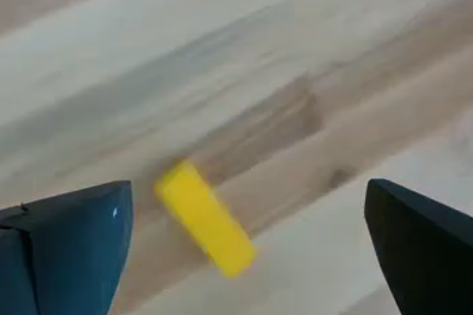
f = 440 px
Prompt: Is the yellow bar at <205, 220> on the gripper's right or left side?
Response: Left.

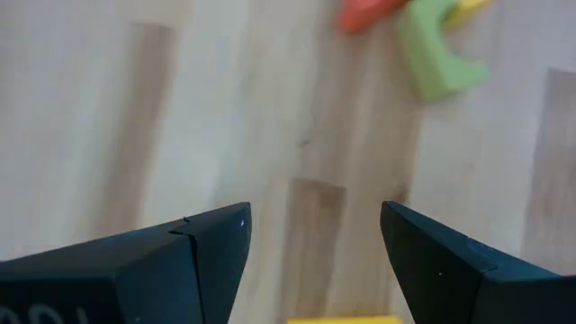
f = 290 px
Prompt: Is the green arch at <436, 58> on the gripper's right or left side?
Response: Right.

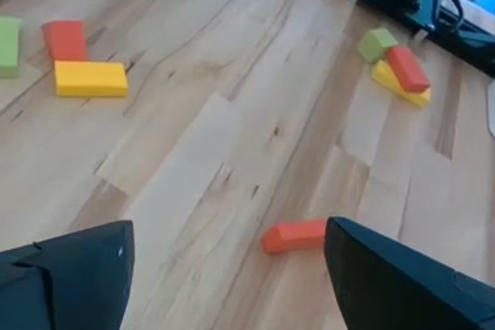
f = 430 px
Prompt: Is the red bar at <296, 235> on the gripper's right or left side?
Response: Right.

